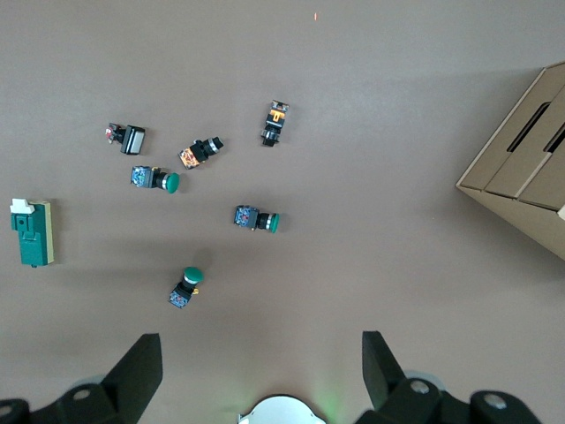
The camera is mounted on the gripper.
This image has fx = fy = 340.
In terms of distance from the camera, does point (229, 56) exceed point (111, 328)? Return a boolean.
False
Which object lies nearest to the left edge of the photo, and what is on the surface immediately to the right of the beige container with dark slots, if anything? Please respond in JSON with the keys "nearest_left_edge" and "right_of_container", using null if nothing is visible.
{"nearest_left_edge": "green block-shaped component with a white part at its top", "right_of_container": null}
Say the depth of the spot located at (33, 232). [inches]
25 inches.
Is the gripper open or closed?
The gripper is open.
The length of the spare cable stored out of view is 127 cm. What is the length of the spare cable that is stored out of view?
The spare cable is 127 cm long.
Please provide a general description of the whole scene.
Several small components, some with blue bodies and green round caps, are scattered across a plain grey surface. A larger green component with a white part lies at the left, and a beige box-like object with dark slots is at the right. Two black gripper fingers and a white rounded object appear along the bottom edge.
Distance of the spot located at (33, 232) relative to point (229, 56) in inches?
19 inches.
